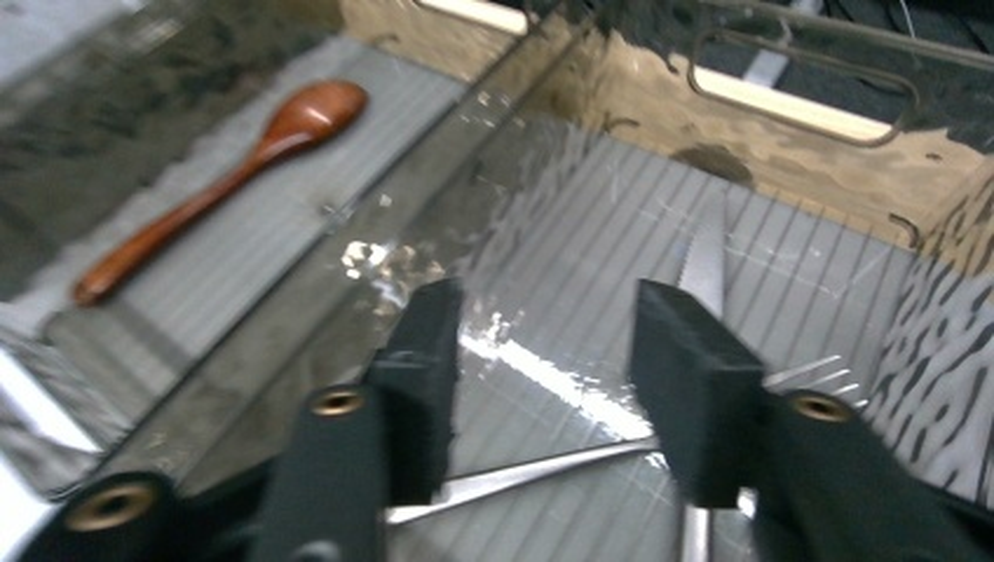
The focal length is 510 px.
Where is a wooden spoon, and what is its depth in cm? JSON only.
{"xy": [221, 186], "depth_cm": 26.6}
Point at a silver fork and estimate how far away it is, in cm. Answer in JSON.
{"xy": [791, 375], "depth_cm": 19.2}
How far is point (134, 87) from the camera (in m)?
0.250
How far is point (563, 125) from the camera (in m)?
0.225
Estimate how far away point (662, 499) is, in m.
0.175
